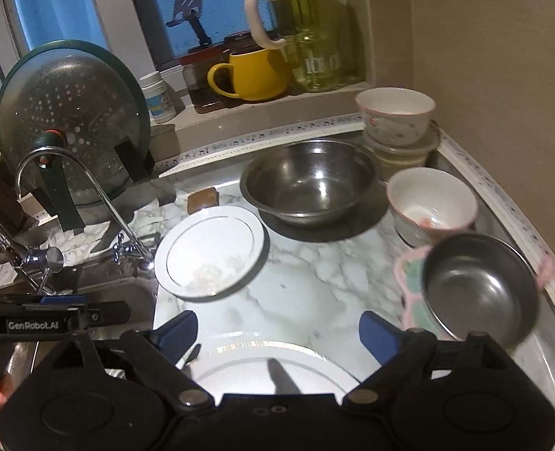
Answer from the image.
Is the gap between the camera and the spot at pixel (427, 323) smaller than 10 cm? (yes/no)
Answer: No
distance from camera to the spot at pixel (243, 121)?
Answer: 42.5 cm
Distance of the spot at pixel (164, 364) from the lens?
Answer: 6.5 cm
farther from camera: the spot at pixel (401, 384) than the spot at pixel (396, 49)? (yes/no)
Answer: No
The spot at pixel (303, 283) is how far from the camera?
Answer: 31.3 cm
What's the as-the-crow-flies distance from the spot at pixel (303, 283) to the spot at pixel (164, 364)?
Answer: 25.7 cm
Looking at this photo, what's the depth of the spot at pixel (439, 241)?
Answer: 22.8 cm
